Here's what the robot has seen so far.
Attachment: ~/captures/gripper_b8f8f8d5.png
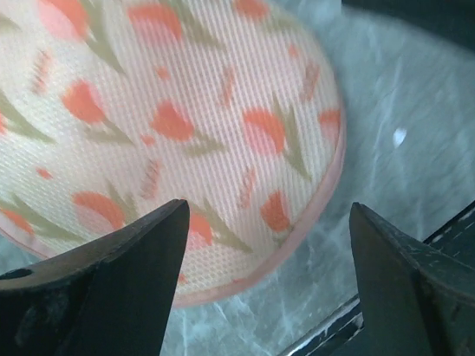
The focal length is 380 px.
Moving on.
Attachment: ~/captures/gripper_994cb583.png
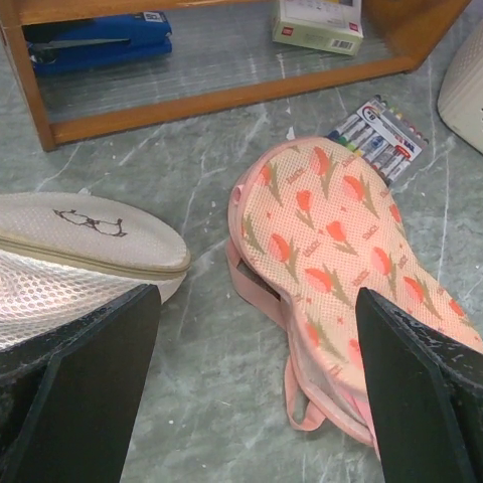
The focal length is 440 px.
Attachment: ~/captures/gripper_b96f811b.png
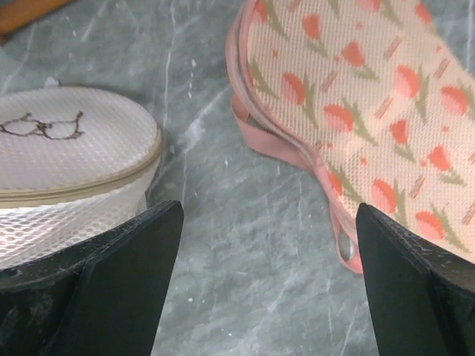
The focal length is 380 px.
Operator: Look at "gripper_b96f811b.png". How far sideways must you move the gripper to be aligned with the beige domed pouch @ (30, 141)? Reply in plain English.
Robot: For the beige domed pouch @ (30, 141): 0.162 m to the left.
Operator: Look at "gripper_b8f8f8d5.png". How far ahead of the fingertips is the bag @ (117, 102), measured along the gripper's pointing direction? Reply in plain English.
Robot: About 0.064 m, forward only.
